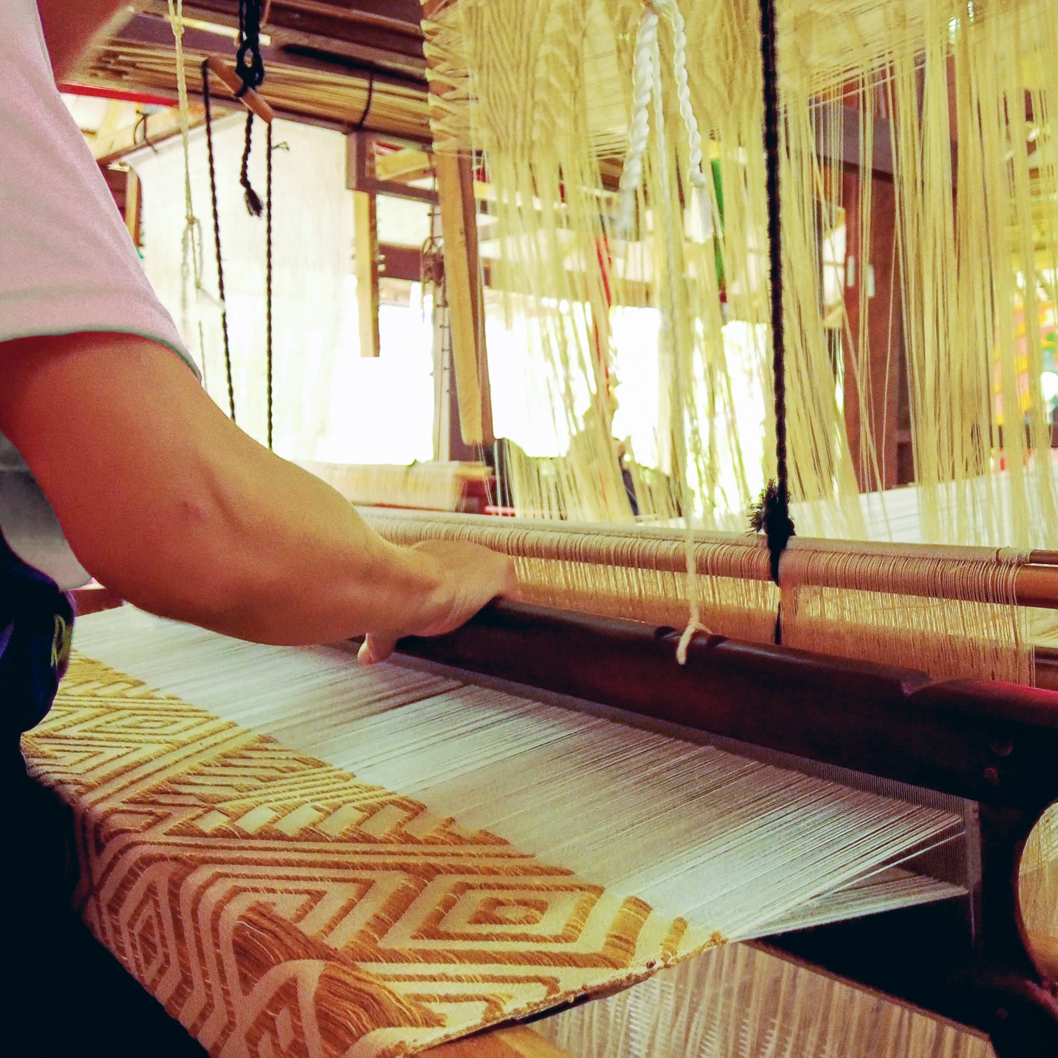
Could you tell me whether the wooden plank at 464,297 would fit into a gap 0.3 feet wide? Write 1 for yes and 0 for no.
1
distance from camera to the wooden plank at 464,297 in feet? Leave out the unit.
9
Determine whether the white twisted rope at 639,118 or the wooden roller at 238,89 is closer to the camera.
white twisted rope
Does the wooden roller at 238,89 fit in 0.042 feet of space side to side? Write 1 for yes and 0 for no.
0
